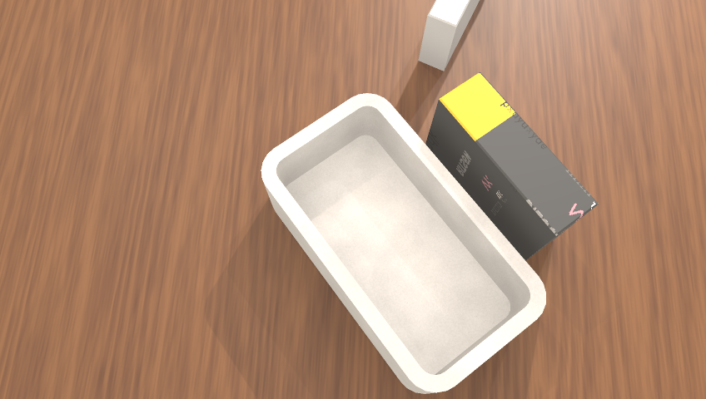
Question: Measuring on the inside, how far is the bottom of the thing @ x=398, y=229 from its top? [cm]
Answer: 3.5 centimetres

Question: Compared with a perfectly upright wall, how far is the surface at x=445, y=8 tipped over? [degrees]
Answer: 90 degrees

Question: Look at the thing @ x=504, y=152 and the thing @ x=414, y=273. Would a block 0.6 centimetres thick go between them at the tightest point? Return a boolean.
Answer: true

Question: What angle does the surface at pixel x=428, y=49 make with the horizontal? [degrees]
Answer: 90 degrees

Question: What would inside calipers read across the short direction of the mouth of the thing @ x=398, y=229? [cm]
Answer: 6.3 centimetres

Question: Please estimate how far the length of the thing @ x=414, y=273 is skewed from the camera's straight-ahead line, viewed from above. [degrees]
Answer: 38 degrees

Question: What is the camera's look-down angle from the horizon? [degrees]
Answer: 71 degrees

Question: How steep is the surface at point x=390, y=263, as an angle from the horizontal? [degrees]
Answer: 0 degrees

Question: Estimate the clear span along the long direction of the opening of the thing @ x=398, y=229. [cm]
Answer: 12.8 centimetres

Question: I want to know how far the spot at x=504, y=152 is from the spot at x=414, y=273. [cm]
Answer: 8.1 centimetres

